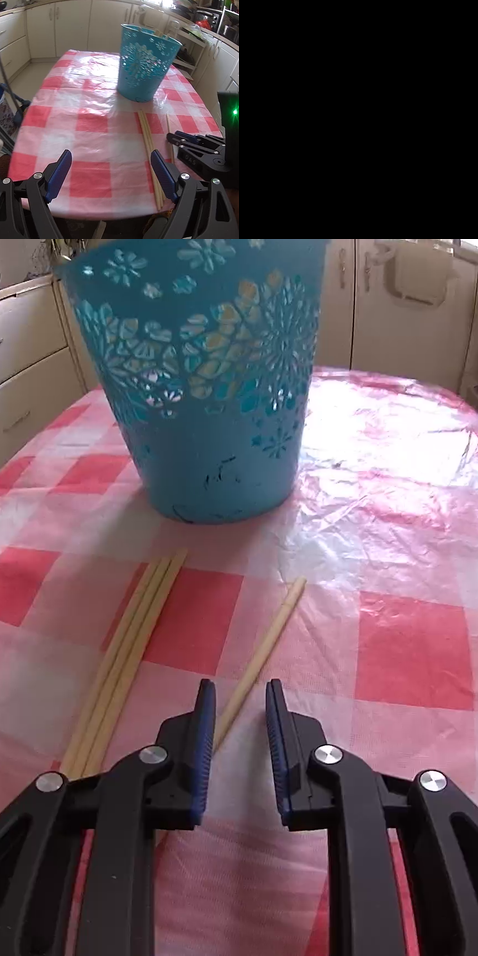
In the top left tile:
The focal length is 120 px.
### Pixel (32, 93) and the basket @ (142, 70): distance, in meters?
0.990 meters

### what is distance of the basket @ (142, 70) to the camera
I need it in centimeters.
21.3 centimeters

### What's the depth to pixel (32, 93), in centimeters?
81.6 centimeters

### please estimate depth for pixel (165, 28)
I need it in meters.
0.879 meters

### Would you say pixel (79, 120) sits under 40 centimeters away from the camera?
Yes

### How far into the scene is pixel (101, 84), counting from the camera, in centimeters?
29.7 centimeters

